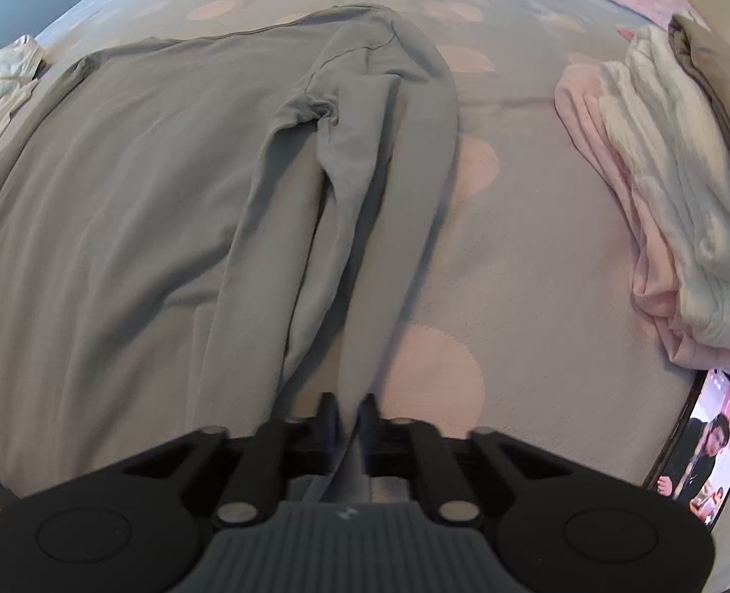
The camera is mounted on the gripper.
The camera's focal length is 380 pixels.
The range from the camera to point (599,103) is 224 mm.
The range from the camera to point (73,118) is 287 mm.
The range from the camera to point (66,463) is 151 mm.
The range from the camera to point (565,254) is 201 mm.
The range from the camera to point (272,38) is 321 mm.
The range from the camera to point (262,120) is 255 mm.
